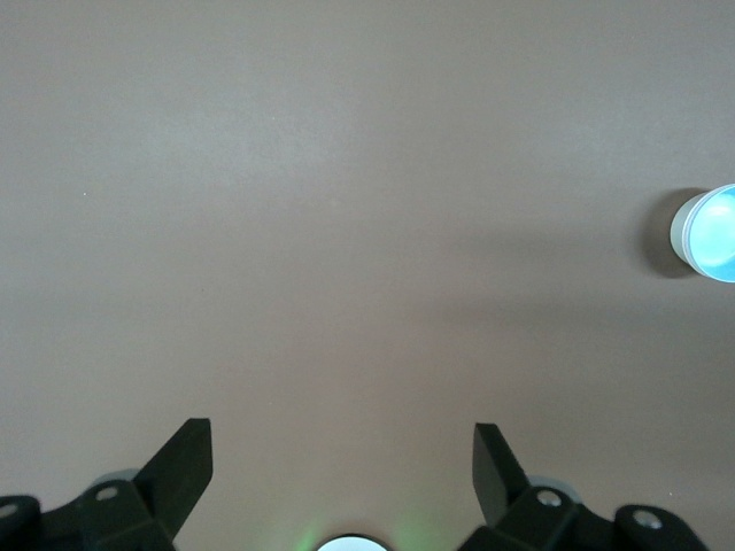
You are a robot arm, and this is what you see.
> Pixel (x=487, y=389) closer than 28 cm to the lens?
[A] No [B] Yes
A
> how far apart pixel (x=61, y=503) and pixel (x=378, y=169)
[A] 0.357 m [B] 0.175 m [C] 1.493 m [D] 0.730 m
D
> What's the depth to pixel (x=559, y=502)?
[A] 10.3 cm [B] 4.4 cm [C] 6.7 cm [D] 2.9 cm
A
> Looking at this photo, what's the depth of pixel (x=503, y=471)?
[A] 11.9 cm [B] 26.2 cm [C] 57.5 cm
A
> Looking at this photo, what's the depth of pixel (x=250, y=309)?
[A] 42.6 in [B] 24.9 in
B
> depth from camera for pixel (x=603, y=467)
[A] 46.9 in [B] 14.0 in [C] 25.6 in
C
